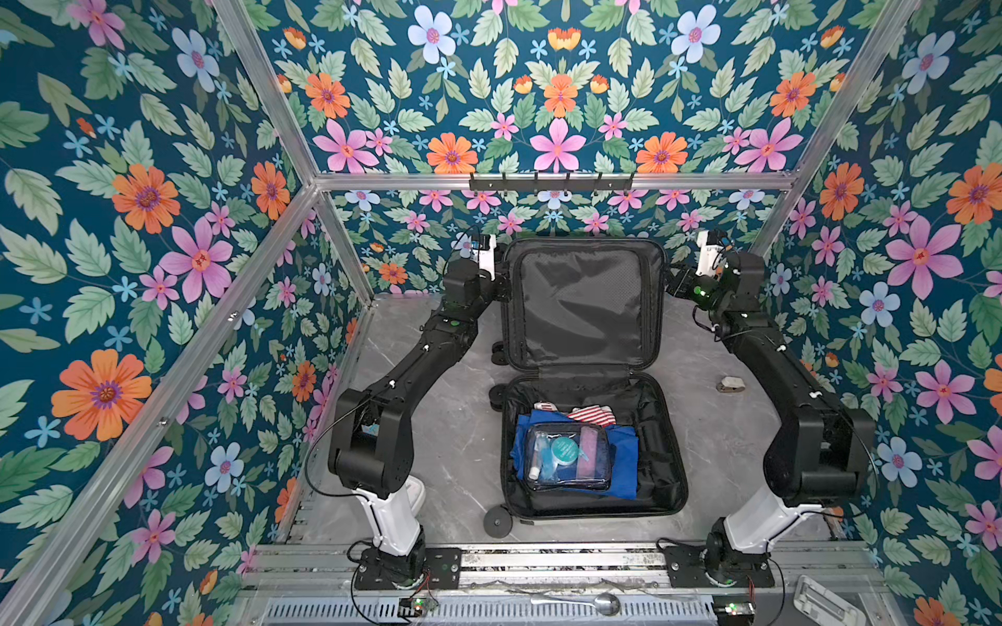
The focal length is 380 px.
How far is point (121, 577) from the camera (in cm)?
52.8
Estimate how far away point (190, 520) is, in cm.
63.8
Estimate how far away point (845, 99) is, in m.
0.787
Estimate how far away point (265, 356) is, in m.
0.831
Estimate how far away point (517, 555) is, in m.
0.783
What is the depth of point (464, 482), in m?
0.863
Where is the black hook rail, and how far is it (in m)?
(503, 183), 0.931 m
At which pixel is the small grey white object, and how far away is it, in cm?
(725, 385), 99.0 cm
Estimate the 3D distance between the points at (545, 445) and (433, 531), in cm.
29.1
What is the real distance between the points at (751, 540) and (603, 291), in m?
0.547
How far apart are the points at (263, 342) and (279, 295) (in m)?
0.123
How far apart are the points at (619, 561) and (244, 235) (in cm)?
98.4
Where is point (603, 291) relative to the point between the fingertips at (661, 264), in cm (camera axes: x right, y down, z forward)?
-12.1, 5.4, 4.9
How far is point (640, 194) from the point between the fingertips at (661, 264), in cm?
25.4
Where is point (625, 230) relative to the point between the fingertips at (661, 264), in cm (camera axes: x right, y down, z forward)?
-2.3, -13.7, 23.5
